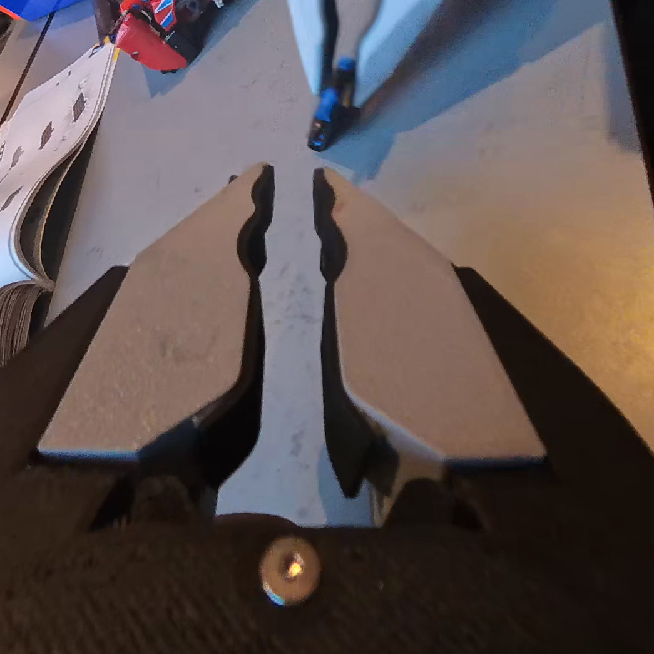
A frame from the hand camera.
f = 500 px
What depth does the camera see point [193, 435] at in inches? I'd estimate 2.8 inches.
Tell me which of point [229, 1] and point [296, 142] is more distant from the lens. Point [229, 1] sits farther back.
Depth of point [528, 166] from the viewer in inches? It's about 6.0 inches away.
For this image, is the camera closer to point [553, 80] or not, when compared with point [57, 454]? no
Please compute the straight-line distance between point [553, 80] and point [193, 435]. (Unit: inches) Roughly 6.1 inches.
Depth reading at point [595, 86] in inches? Approximately 5.7 inches.
